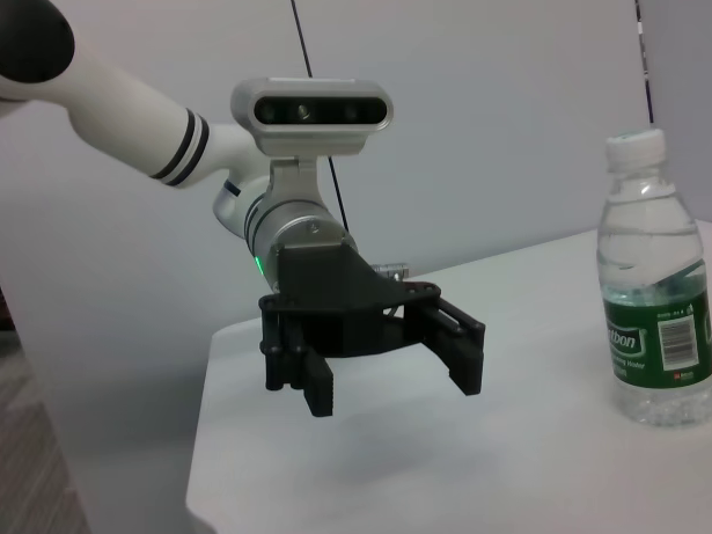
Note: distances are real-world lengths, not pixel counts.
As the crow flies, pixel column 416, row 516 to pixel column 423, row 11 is 0.601 m.
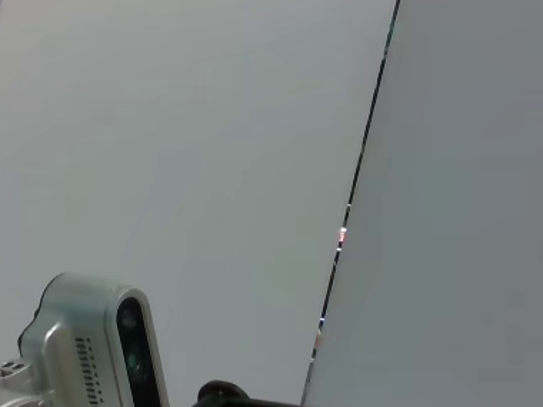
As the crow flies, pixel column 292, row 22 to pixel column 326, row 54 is 0.051 m.
